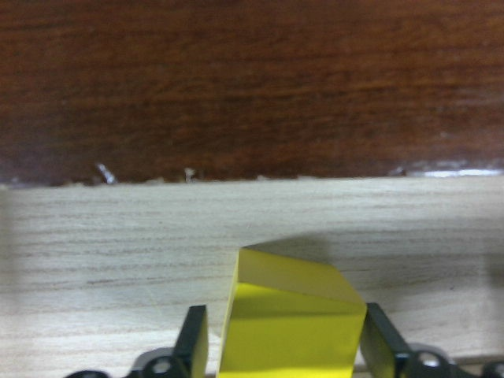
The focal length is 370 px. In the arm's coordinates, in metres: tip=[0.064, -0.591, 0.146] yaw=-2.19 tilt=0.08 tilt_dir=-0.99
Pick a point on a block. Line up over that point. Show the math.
Block: at (294, 320)
Spot straight below the gripper: (282, 321)
Error right in the picture ~ 0.002 m
Error up in the picture ~ 0.011 m
Picture right, in the arm's axes = (cos(yaw), sin(yaw)) = (cos(-2.19), sin(-2.19)) = (-0.580, -0.814)
Picture up, in the arm's axes = (-sin(yaw), cos(yaw)) = (0.814, -0.580)
Move = error right * picture right + error up * picture up = 0.002 * (-0.580, -0.814) + 0.011 * (0.814, -0.580) = (0.008, -0.008) m
Target = tip + move = (0.064, -0.591) + (0.008, -0.008) = (0.072, -0.599) m
Length of the move = sqrt(0.008**2 + (-0.008)**2) = 0.011 m
Lined up to begin with (within 0.02 m)? 0.011 < 0.02, so yes
